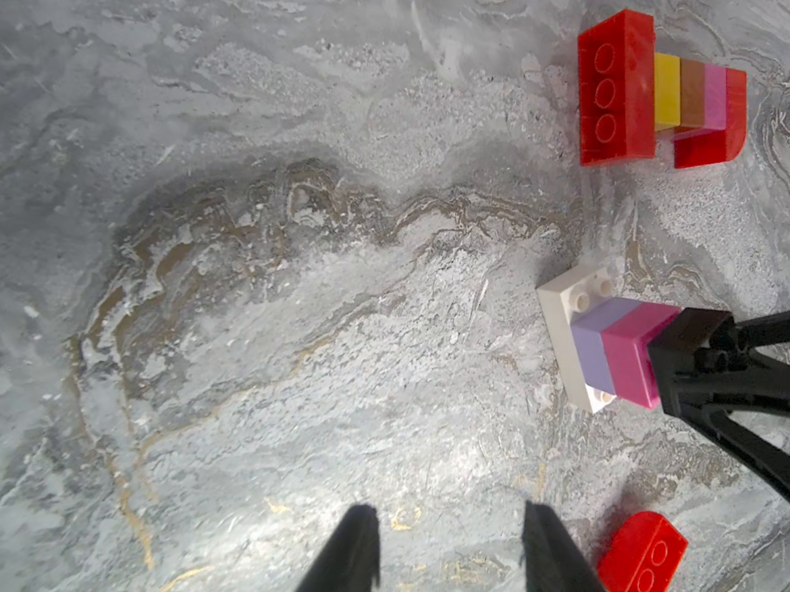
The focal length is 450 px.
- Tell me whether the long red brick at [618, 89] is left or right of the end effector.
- The long red brick at [618, 89]? right.
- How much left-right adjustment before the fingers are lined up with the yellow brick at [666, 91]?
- Best guess: 10.5 centimetres right.
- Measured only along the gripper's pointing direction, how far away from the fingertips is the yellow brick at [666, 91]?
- I'd say 17.5 centimetres.
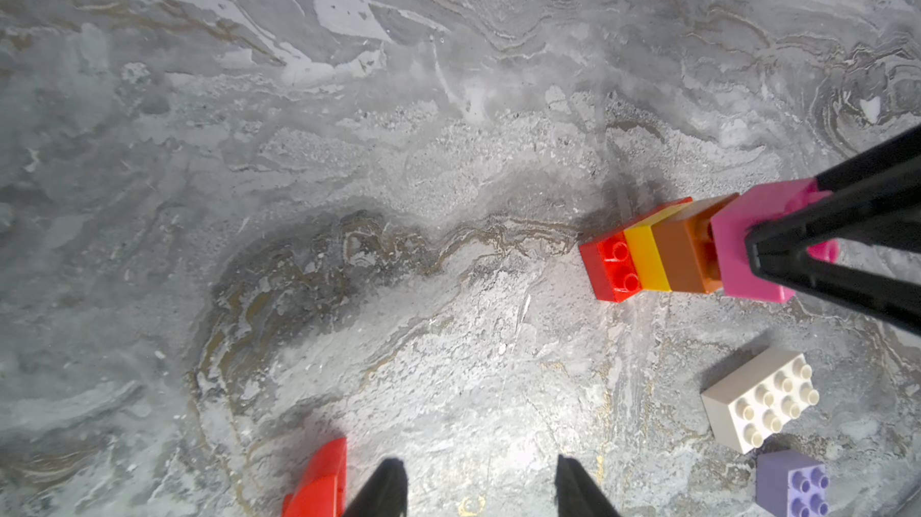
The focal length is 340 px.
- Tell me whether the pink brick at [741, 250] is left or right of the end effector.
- The pink brick at [741, 250]? right.
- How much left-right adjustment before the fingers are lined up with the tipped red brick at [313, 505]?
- Best guess: 6.4 centimetres left.
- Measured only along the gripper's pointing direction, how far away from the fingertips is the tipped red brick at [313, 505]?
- I'd say 1.8 centimetres.
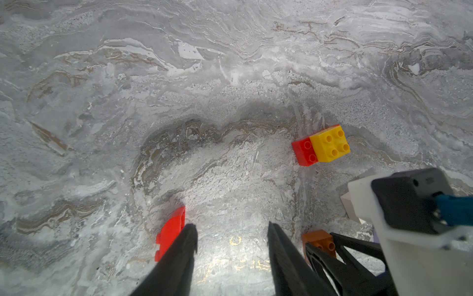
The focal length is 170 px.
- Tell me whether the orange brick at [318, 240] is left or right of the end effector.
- The orange brick at [318, 240]? right.
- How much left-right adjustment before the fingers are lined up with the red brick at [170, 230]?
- Best guess: 6.3 centimetres left.
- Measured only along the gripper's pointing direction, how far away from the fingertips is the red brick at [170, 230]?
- I'd say 4.8 centimetres.
